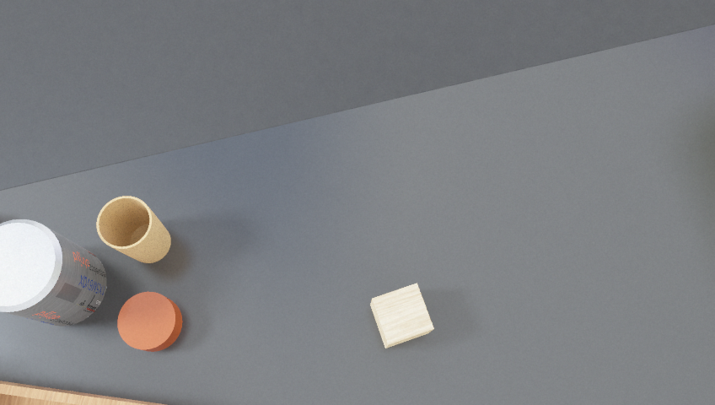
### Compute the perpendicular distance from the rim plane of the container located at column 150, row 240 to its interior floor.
7.4 centimetres

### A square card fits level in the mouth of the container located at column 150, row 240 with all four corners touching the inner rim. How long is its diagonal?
4.3 centimetres

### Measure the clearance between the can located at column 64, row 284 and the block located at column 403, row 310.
24.7 centimetres

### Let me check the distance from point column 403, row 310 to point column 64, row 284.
28.1 centimetres

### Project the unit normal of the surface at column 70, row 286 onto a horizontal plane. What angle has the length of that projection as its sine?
90 degrees

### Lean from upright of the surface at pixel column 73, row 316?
0 degrees

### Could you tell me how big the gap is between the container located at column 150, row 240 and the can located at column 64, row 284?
2.4 centimetres

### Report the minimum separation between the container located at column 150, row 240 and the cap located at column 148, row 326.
3.1 centimetres

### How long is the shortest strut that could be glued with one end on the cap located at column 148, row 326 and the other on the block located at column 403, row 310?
17.5 centimetres

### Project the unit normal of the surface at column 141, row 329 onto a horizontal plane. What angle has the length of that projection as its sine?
0 degrees

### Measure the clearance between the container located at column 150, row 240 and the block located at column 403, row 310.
19.7 centimetres

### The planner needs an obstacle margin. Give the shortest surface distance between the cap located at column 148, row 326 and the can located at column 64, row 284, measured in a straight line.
2.8 centimetres

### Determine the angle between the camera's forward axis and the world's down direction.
17 degrees

